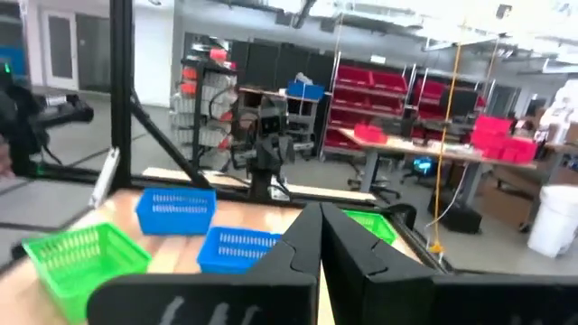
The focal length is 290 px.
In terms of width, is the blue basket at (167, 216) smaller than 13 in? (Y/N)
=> Y
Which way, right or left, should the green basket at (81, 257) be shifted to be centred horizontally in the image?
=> right
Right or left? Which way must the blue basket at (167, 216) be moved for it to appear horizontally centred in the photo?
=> right
